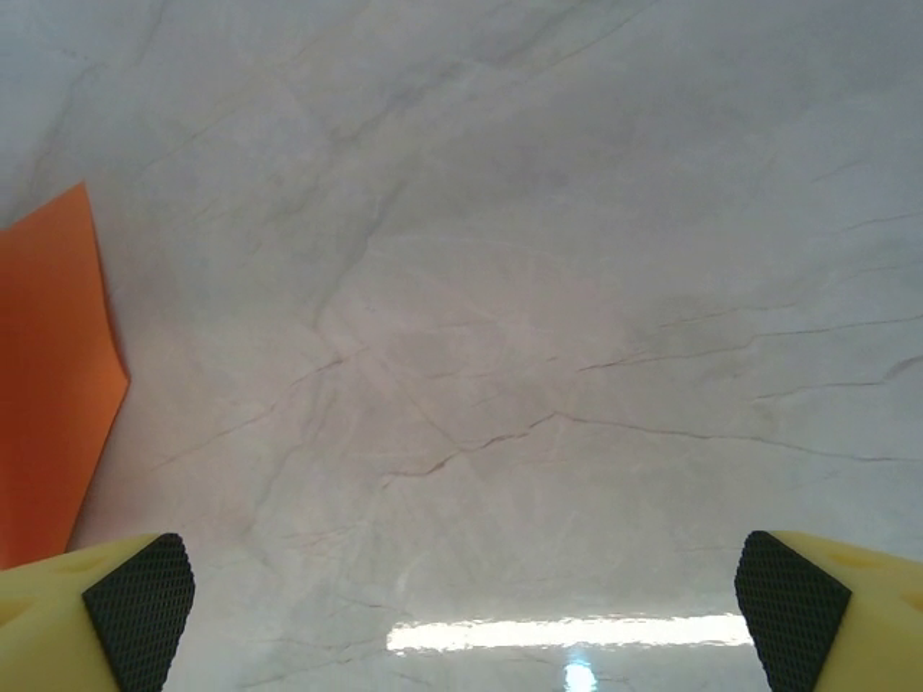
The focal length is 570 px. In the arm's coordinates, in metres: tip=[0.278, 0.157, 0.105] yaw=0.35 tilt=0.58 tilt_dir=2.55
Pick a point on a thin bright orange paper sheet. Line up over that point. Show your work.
Thin bright orange paper sheet: at (62, 374)
Where the gripper would land: (568, 456)
Error right in the image ≈ -0.238 m
Error up in the image ≈ 0.025 m
Image right, in the arm's axes = (cos(yaw), sin(yaw)) = (cos(0.35), sin(0.35)) = (0.939, 0.343)
Image up, in the arm's axes = (-sin(yaw), cos(yaw)) = (-0.343, 0.939)
Move = error right × image right + error up × image up = -0.238 × (0.939, 0.343) + 0.025 × (-0.343, 0.939) = (-0.232, -0.058) m
New position = tip + move = (0.278, 0.157) + (-0.232, -0.058) = (0.046, 0.099) m
Length of the move = √((-0.232)² + (-0.058)²) = 0.239 m
Lined up before moving (within 0.02 m)? 0.239 ≥ 0.02, so no
